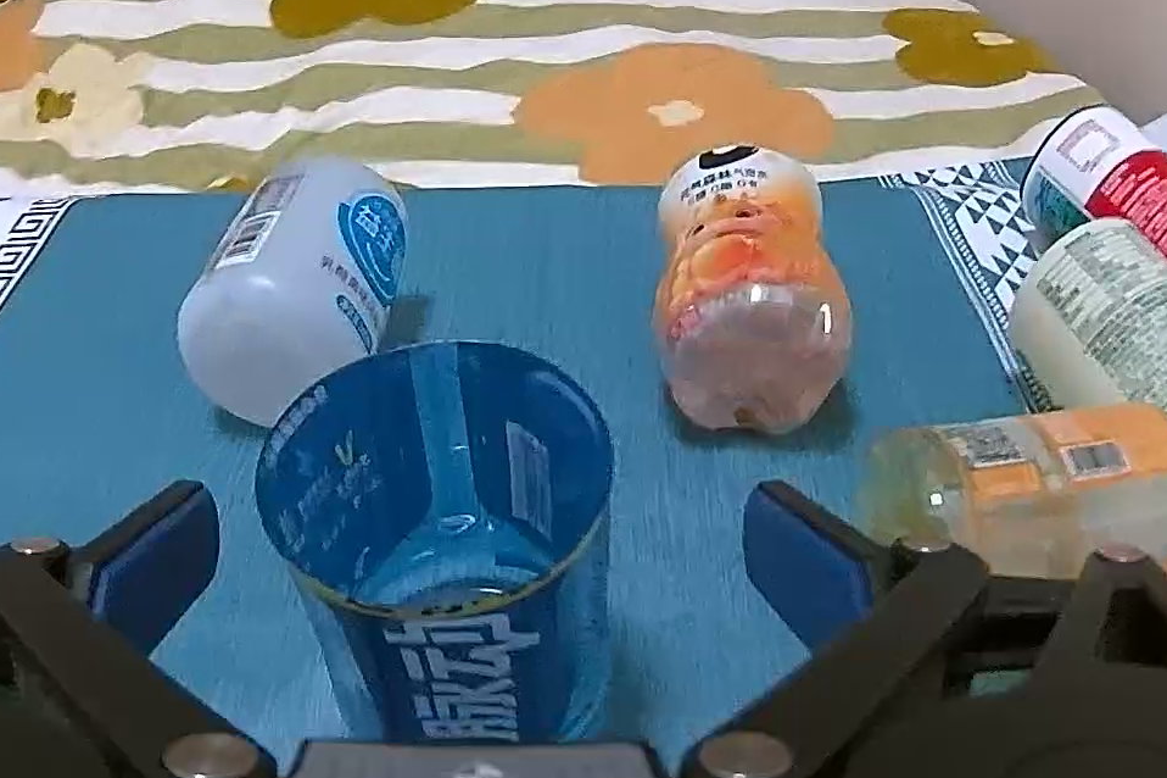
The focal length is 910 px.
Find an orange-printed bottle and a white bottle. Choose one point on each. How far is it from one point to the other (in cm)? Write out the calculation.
Orange-printed bottle: at (754, 317), depth ≈ 23.3 cm
White bottle: at (294, 295), depth ≈ 24.7 cm
Offset across the image ≈ 12.4 cm
Depth offset = 24.7 - 23.3 = 1.4 cm
Distance = sqrt(offset across the image^2 + depth offset^2) = sqrt(12.4^2 + 1.4^2) = 12.5 cm
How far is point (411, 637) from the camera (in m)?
0.137
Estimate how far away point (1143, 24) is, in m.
0.812
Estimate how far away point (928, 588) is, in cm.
7.8
